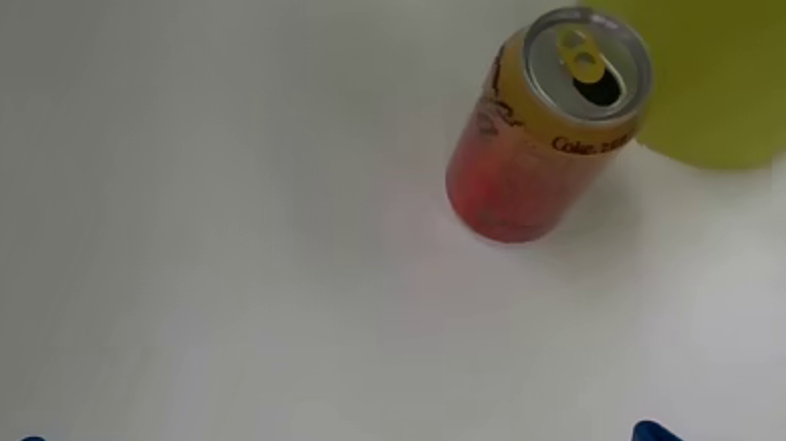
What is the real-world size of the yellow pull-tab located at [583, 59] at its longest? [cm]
It measures roughly 2.3 centimeters.
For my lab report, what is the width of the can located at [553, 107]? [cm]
Roughly 6.0 centimeters.
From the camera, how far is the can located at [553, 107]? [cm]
Estimated at 29.8 centimeters.
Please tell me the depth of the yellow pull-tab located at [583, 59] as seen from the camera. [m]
Close to 0.305 meters.
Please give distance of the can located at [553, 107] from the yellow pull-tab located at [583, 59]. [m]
The distance is about 0.025 meters.
